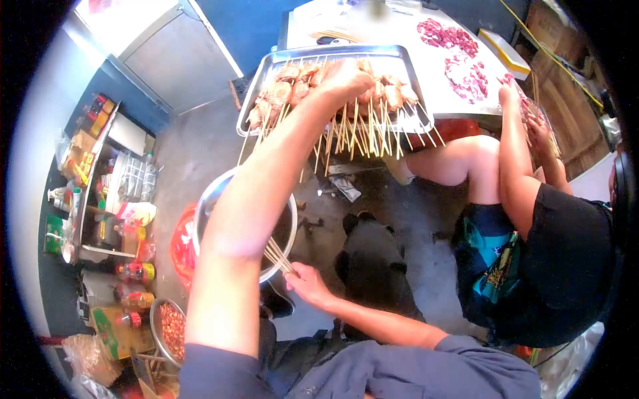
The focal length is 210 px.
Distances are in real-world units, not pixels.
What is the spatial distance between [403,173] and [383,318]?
535 millimetres

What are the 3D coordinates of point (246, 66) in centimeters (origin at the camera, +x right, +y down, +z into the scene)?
(-49.0, -94.8, 109.7)

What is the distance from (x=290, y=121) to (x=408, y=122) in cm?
26.8

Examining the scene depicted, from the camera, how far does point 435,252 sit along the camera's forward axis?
2.425 feet

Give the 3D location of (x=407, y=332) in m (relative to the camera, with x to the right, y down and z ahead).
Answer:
(0.169, 0.243, 0.305)

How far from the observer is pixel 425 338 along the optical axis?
283 mm

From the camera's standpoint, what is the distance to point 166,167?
1157 millimetres

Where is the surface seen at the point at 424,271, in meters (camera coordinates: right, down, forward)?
(0.457, 0.287, 0.763)

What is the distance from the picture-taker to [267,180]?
193 millimetres

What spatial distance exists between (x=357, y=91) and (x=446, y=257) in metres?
0.759

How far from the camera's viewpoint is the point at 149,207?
1.012m

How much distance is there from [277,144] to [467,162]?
1.343 ft

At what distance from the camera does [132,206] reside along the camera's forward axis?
0.892 meters

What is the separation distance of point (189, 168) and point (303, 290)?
3.657 feet

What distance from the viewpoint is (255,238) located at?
0.636ft

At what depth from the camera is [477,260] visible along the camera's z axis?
0.370 metres

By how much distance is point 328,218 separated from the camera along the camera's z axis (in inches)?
34.65
